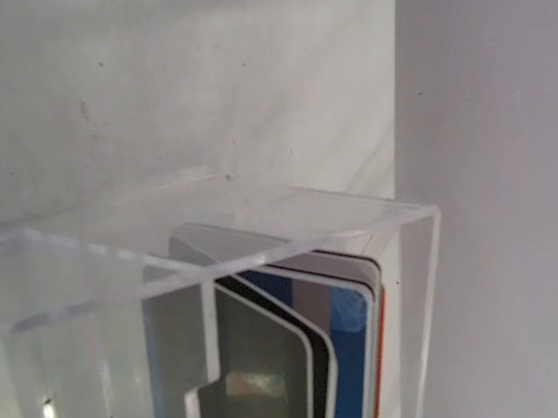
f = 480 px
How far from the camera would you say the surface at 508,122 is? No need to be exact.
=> 273 mm
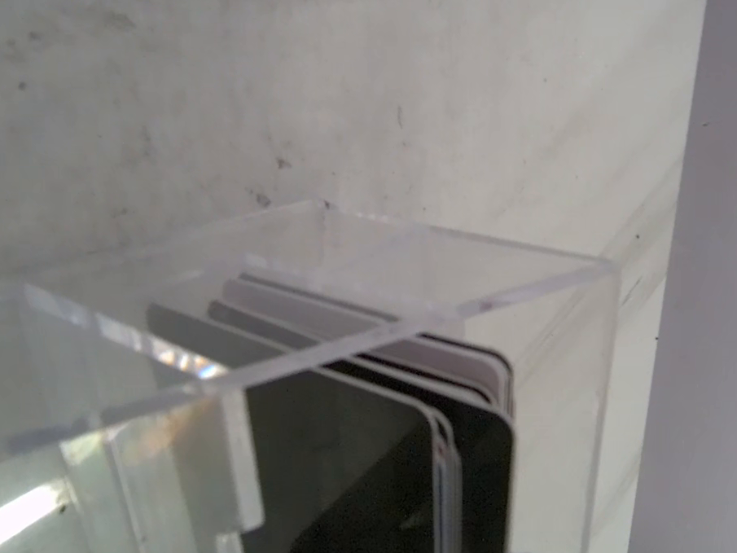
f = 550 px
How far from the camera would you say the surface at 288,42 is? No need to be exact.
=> 115 mm
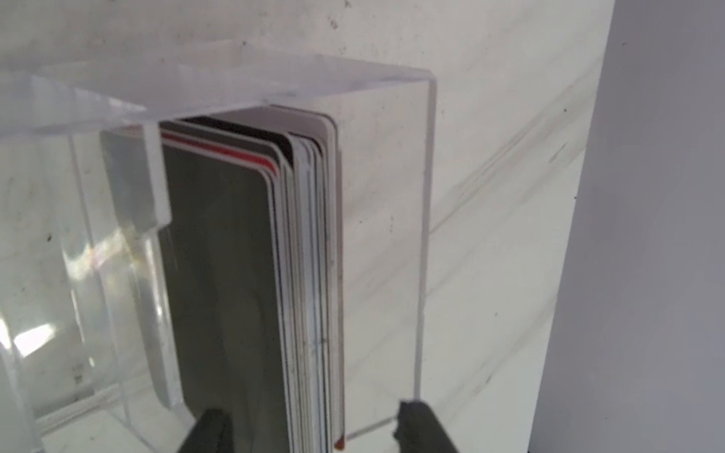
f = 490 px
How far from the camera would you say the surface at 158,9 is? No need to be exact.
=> 129 mm
